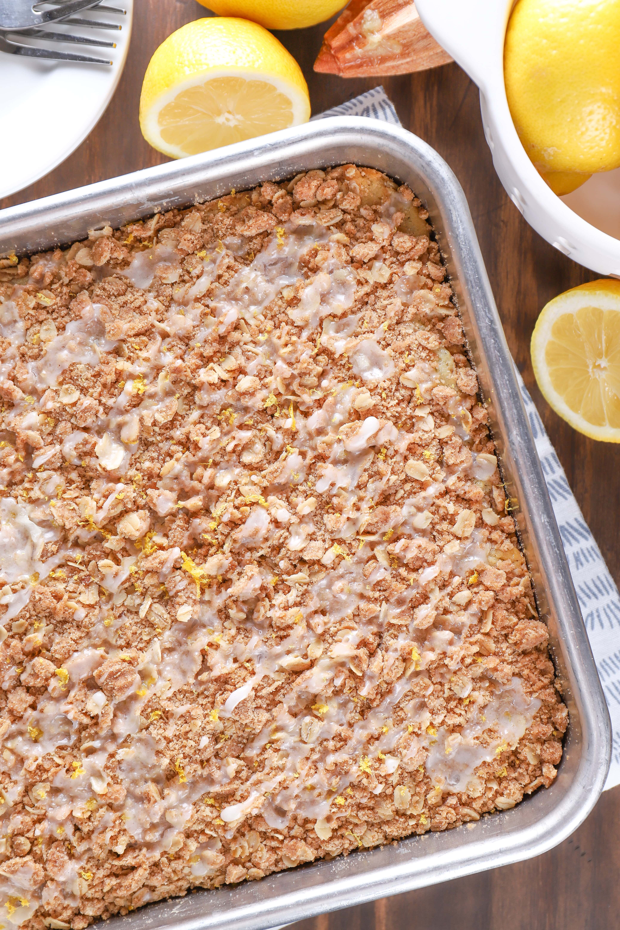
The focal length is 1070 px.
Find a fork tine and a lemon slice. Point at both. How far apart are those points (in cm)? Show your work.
Fork tine: at (63, 37), depth ≈ 43.0 cm
Lemon slice: at (218, 87), depth ≈ 41.0 cm
Difference across the image ≈ 7.0 cm
Depth difference = 43.0 - 41.0 = 2.0 cm
Total distance = √(difference across the image² + depth difference²) = √(7.0² + 2.0²) = 7.3 cm
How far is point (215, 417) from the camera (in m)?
0.419
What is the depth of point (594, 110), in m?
0.360
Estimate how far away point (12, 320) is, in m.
0.420
